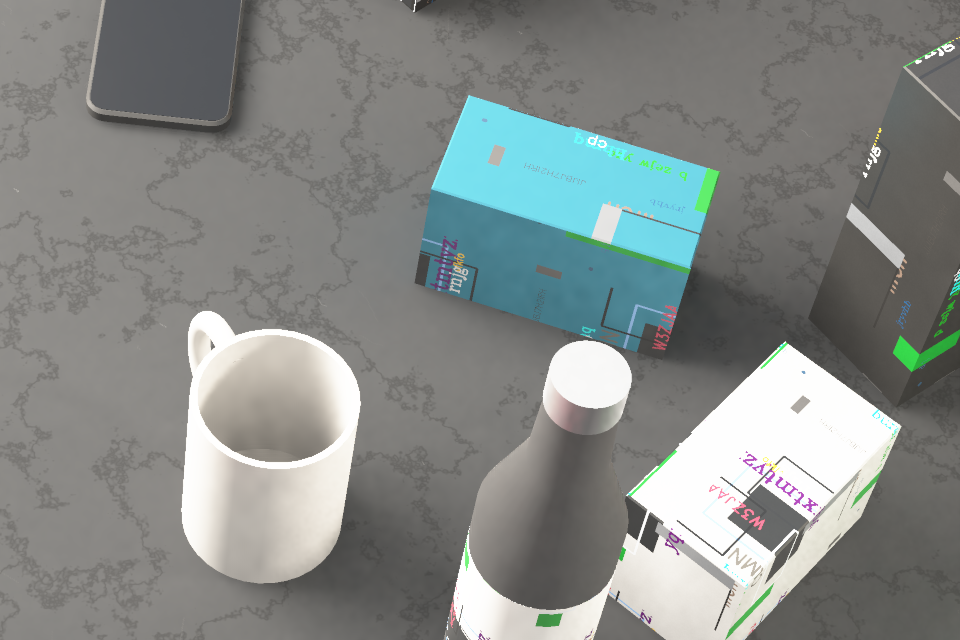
Which of the bottle near (550, 513) and the box near (564, 226) is the camera farther from? Return JSON. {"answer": "box"}
Let me know the depth of the mug near (272, 422). Give it in meters. Return JSON. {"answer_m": 1.18}
distance from camera to the spot at (638, 227), in meters? Return JSON. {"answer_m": 1.21}
